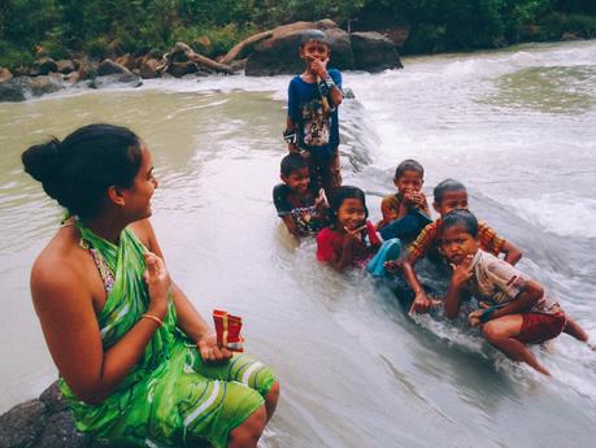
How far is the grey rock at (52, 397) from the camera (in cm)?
235.7
